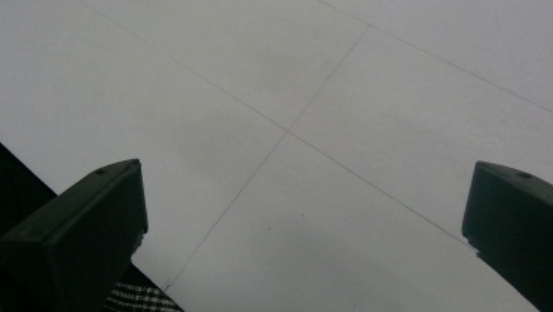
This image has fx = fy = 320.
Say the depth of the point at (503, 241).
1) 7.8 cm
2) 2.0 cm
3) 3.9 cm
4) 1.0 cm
1
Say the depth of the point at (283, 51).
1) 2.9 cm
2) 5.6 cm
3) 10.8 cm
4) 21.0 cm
4
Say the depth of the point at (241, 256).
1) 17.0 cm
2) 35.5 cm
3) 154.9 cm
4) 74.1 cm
1
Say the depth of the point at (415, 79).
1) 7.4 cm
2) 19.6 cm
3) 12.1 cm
2
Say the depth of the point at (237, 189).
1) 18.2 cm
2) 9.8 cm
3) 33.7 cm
1
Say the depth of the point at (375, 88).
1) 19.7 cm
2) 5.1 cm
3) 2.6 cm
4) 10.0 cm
1
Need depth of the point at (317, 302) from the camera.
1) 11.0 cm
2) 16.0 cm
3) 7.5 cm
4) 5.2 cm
2
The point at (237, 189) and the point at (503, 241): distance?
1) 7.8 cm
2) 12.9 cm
2
